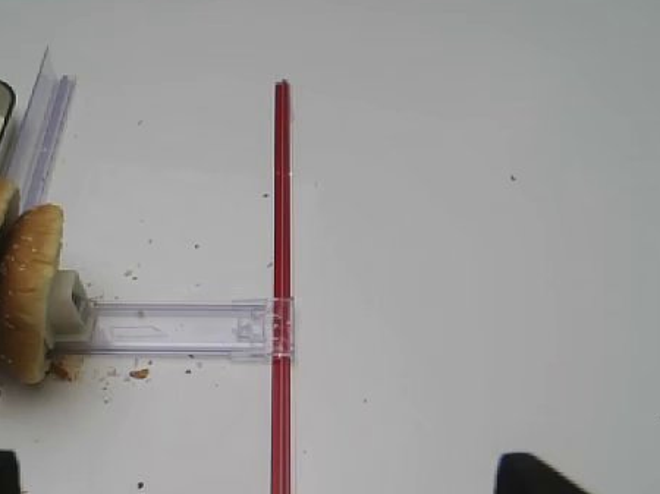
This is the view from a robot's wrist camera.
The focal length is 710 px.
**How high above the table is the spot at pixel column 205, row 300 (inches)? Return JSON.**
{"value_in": 0.0}

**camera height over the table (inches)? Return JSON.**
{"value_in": 13.3}

